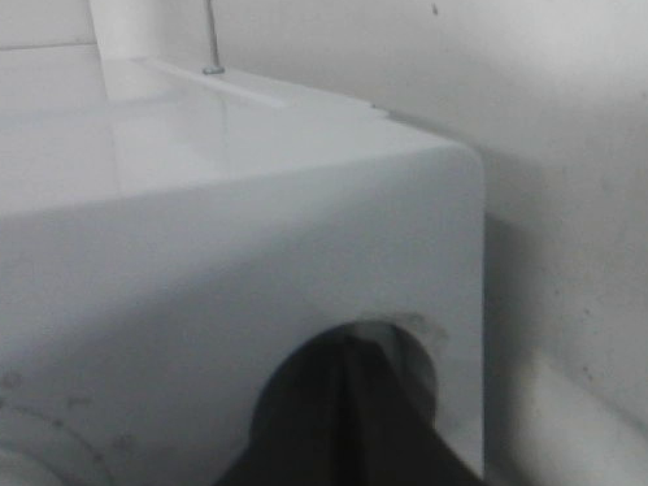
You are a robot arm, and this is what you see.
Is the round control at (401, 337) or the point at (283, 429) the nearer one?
the point at (283, 429)
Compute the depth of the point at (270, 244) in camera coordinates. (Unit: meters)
0.102 m
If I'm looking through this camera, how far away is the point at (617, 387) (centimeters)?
11.9 cm
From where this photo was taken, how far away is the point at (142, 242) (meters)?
0.093 m
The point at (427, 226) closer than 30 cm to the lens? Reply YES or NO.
YES
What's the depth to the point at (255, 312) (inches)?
4.0 in
